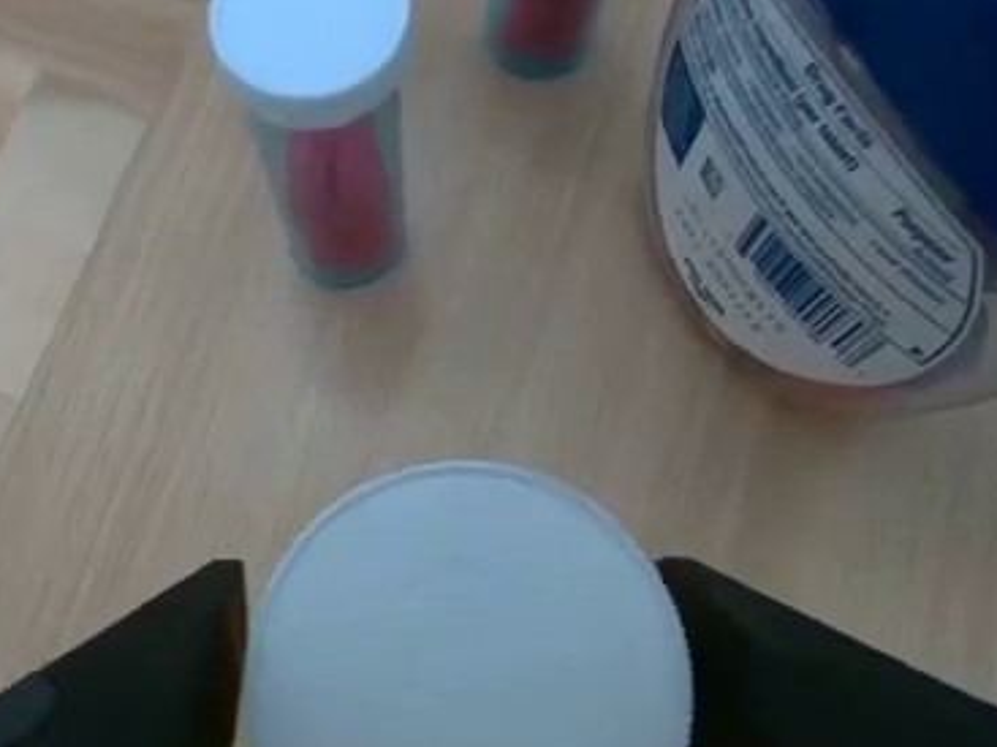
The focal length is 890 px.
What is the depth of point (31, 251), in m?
0.227
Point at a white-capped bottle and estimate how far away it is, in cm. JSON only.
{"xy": [471, 688], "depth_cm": 8.3}
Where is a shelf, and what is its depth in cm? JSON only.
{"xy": [115, 419], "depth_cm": 16.8}
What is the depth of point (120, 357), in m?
0.171
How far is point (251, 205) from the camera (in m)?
0.176
